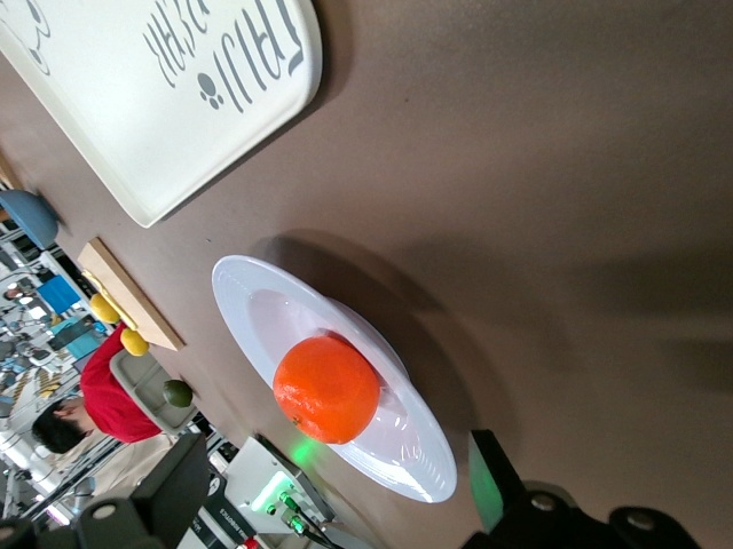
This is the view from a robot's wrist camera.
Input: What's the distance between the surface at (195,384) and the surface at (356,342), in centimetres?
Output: 96.6 centimetres
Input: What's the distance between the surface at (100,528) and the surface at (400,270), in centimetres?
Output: 16.0 centimetres
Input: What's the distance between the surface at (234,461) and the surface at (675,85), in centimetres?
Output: 90.5 centimetres
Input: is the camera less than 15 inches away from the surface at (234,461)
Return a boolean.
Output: false
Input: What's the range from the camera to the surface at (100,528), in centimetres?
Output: 9.6 centimetres
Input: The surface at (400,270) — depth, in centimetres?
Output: 22.5 centimetres
